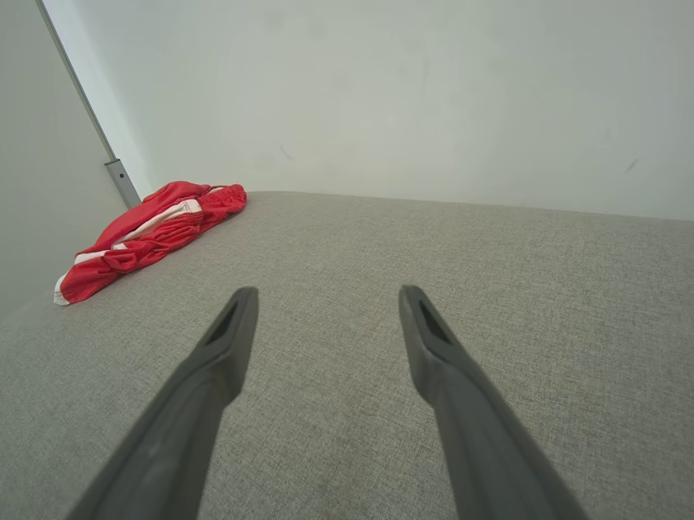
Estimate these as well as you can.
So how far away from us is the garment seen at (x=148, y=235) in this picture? 15.8in
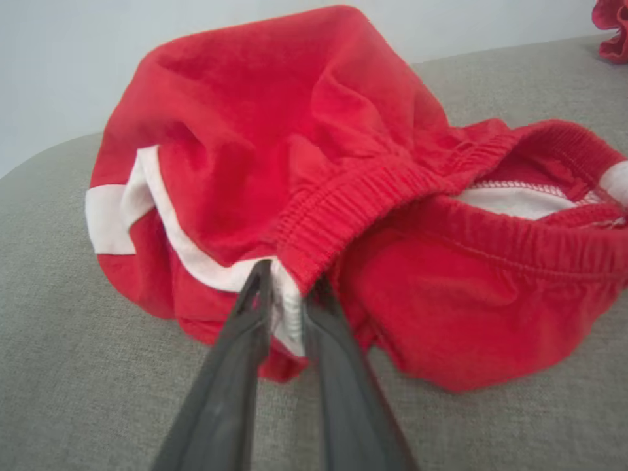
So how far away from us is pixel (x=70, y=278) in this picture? 7.8in
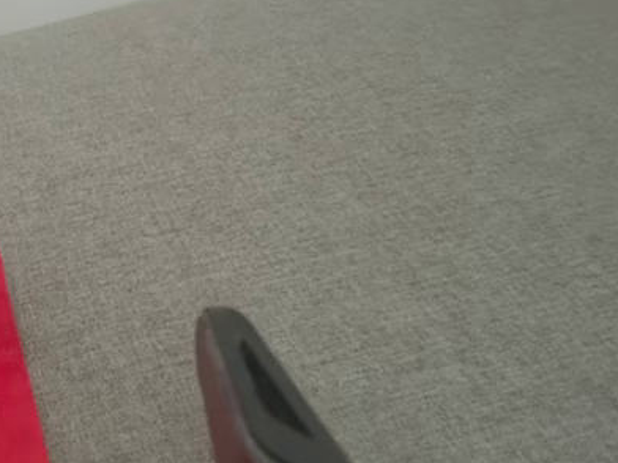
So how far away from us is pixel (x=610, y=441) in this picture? 6.8in
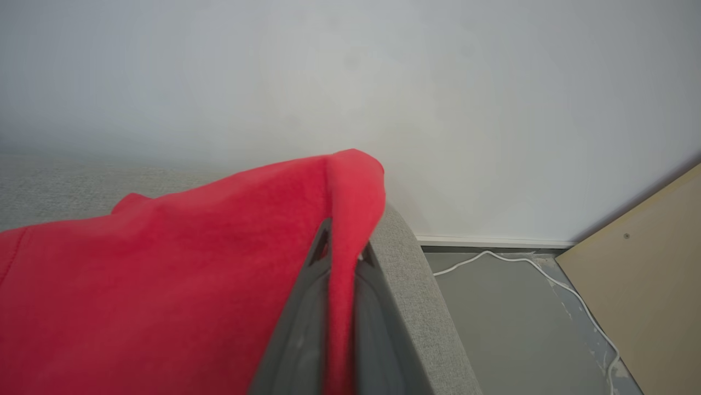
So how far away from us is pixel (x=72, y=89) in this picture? 11.3in
